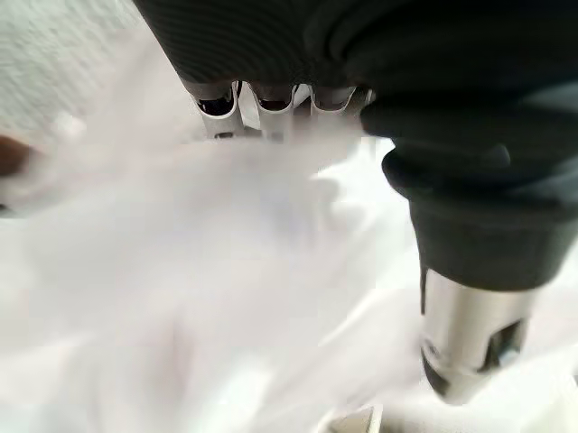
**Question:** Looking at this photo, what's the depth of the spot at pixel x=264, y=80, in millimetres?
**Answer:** Approx. 68 millimetres

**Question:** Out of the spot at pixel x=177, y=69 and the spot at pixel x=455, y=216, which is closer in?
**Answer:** The spot at pixel x=455, y=216

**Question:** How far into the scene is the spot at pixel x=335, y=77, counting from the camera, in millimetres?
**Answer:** Approx. 63 millimetres

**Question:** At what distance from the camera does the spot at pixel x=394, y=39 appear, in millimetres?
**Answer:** Approx. 43 millimetres

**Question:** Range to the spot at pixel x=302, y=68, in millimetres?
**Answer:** Approx. 61 millimetres

